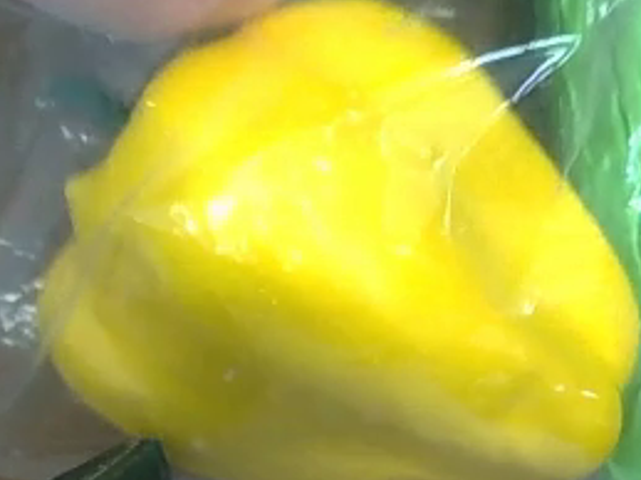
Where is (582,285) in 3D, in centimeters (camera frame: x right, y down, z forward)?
(3.8, 0.7, 13.6)

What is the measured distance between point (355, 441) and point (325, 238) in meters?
0.032

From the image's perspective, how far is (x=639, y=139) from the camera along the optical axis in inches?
5.81

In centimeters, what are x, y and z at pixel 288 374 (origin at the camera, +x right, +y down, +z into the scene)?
(-0.4, 1.8, 13.0)

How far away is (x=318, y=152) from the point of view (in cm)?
12.9

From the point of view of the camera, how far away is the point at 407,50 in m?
0.143

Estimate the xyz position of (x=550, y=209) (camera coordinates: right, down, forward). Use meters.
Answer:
(0.034, -0.005, 0.140)

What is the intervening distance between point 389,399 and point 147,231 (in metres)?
0.037

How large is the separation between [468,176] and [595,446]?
43 mm

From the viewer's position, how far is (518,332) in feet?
0.426

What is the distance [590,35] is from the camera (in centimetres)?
15.4

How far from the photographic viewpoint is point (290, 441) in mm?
141

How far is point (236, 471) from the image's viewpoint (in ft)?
0.483

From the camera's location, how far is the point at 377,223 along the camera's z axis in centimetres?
12.8

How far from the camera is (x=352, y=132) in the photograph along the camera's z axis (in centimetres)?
13.2
